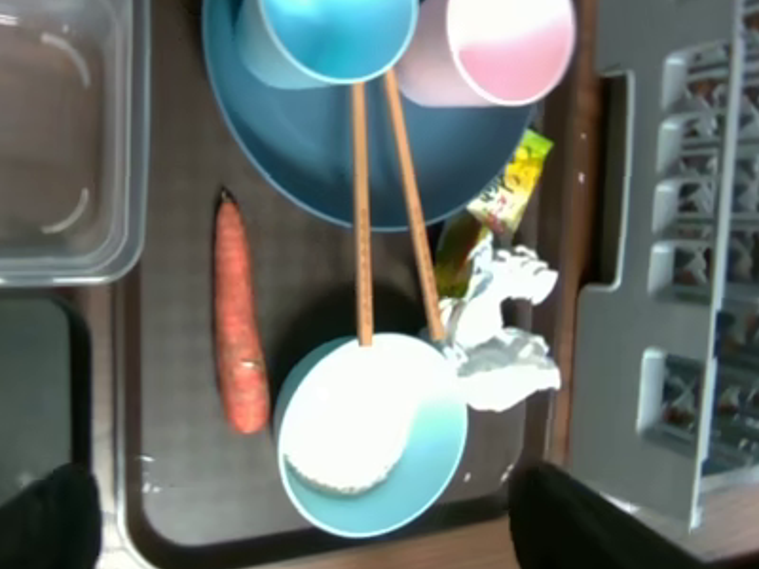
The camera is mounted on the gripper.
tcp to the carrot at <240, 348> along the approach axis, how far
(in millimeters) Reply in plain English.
Depth-wise, along the approach, the carrot at <240, 348> lies in front of the fingers by 219 millimeters.
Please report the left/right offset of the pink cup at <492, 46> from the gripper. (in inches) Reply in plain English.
The side-to-side move that centers the gripper on the pink cup at <492, 46> is 4.2 inches to the right.
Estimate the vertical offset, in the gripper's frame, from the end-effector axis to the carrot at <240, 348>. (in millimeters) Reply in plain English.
The gripper's vertical error to the carrot at <240, 348>, expressed in its own frame, is 114 millimeters down.
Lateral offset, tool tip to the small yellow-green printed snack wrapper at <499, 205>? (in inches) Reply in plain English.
Lining my fingers up with the small yellow-green printed snack wrapper at <499, 205> takes a sideways move of 5.2 inches to the right.
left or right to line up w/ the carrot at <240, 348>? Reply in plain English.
To reach the carrot at <240, 348>, the hand has to go left.
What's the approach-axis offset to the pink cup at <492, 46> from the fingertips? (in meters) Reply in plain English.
Looking down the gripper's axis, the fingertips are behind the pink cup at <492, 46> by 0.289 meters.
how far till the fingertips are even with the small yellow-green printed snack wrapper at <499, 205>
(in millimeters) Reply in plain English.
In the pointing direction, the distance still to close between the jaws and the small yellow-green printed snack wrapper at <499, 205> is 316 millimeters.
